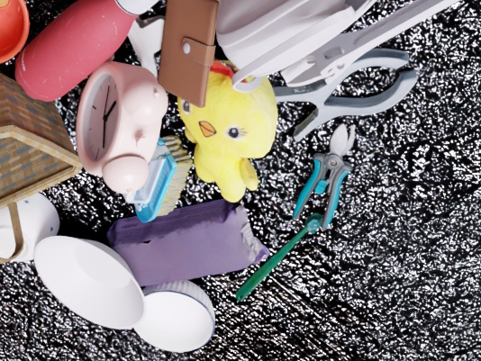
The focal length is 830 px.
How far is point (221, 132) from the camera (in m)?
0.924
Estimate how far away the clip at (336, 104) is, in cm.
94.7
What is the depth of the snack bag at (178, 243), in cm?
110.8
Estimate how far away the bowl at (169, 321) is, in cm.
117.1
